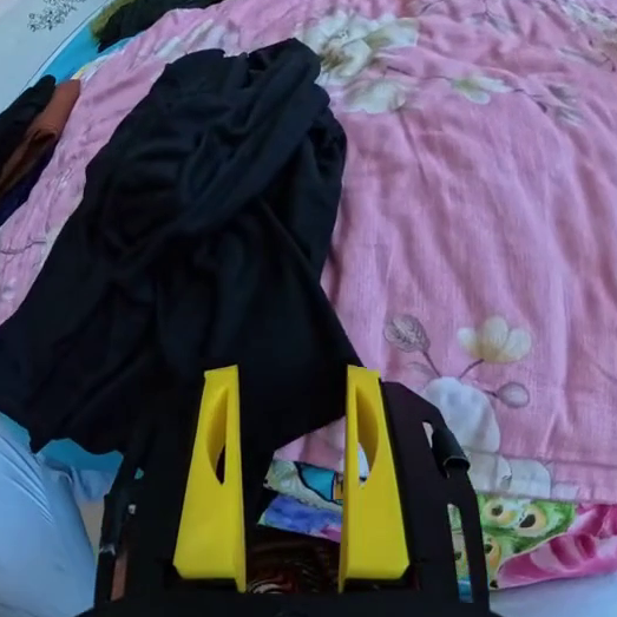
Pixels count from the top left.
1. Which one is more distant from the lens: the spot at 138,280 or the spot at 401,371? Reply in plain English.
Of the spot at 138,280 and the spot at 401,371, the one sitting further away is the spot at 138,280.
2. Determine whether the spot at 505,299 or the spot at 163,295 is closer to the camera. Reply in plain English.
Of the spot at 505,299 and the spot at 163,295, the lower depth value goes to the spot at 505,299.
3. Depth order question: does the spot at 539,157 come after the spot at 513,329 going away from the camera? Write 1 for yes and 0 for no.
1
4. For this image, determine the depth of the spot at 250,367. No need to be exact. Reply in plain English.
Relative to the camera, the spot at 250,367 sits at a depth of 8 inches.
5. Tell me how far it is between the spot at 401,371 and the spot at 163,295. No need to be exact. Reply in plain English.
A string stretched from the spot at 401,371 to the spot at 163,295 would measure 8 inches.
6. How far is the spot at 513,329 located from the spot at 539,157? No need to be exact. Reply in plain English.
Measured in 3D, the distance from the spot at 513,329 to the spot at 539,157 is 6 inches.
